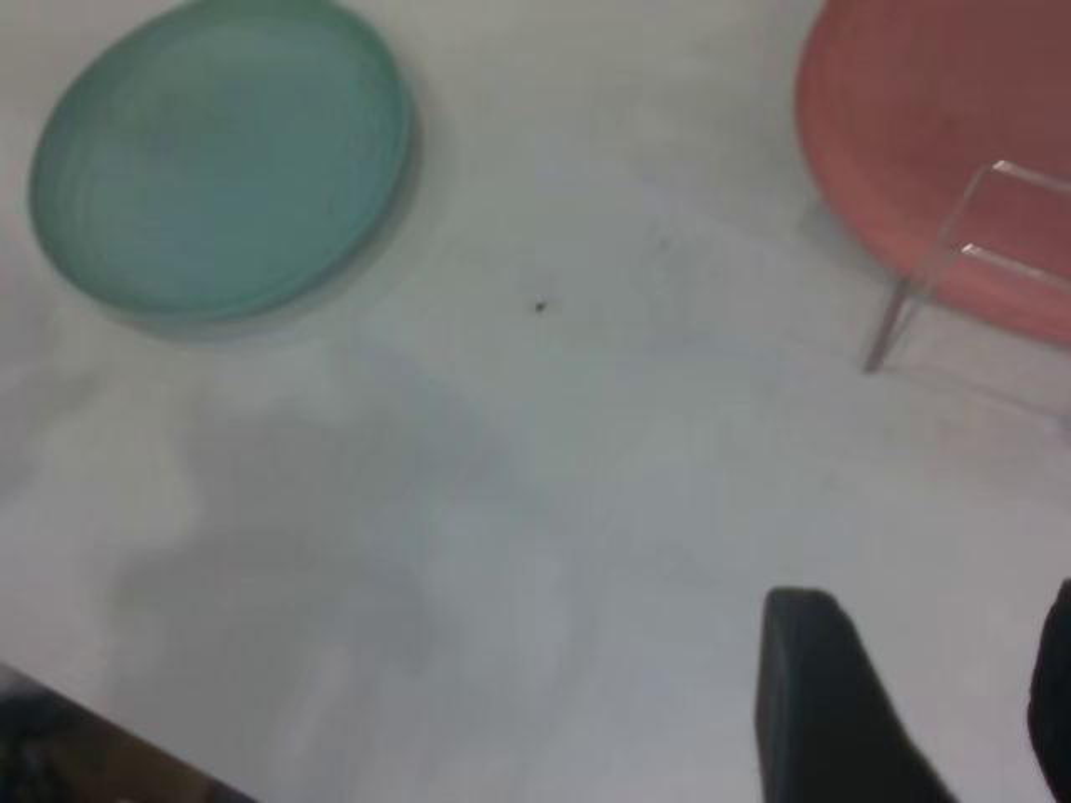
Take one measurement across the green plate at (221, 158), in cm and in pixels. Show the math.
Physical span ≈ 19.5 cm
Opposite edges: (35, 160), (405, 160)
Span in pixels = 405 − 35 = 370 px
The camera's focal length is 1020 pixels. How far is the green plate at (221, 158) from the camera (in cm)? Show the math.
Depth = focal length × physical span / span in pixels = 1020 × 19.5 / 370 = 53.8 cm
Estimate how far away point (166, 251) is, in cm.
51.2
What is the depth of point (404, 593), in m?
0.427
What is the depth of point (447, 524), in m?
0.436
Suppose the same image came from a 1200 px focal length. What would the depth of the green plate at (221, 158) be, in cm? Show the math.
Depth = focal length × physical span / span in pixels = 1200 × 19.5 / 370 = 63.2 cm
